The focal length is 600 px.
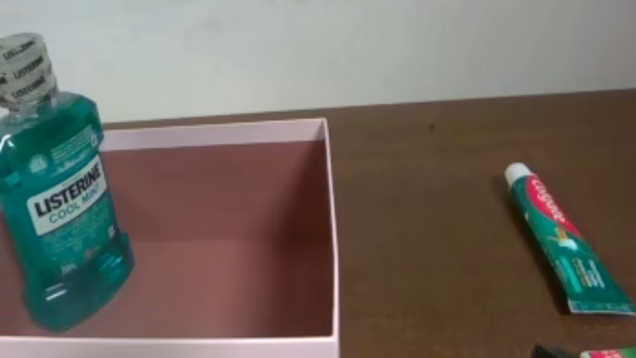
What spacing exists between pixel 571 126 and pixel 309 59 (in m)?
0.243

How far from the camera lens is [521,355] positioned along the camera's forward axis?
33.4 cm

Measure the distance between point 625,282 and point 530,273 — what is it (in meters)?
0.050

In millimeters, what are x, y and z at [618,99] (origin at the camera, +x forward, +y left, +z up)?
(614, -278, 75)

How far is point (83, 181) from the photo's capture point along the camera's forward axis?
324 mm

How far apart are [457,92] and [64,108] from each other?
1.402 feet

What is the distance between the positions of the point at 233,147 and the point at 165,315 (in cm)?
11.6

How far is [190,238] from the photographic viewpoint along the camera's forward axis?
0.428 metres

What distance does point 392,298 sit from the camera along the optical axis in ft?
1.230

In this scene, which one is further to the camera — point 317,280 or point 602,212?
point 602,212

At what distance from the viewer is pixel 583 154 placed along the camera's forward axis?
523mm

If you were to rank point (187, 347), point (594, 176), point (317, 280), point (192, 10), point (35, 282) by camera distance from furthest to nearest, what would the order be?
point (192, 10) > point (594, 176) > point (317, 280) > point (35, 282) > point (187, 347)

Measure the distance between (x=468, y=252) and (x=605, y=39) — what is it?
12.45 inches

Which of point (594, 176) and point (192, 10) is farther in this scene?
point (192, 10)

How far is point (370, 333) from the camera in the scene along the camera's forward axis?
1.143ft

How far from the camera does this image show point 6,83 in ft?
0.931

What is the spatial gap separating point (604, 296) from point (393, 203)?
154 mm

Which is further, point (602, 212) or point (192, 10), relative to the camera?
point (192, 10)

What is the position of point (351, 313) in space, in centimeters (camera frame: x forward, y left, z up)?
(36.4, -1.8, -8.0)

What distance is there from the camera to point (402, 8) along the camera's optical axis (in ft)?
1.914

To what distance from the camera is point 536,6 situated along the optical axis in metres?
0.590

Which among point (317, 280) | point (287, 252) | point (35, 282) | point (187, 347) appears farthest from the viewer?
point (287, 252)

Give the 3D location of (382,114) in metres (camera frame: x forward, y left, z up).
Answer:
(0.613, -0.062, 0.065)
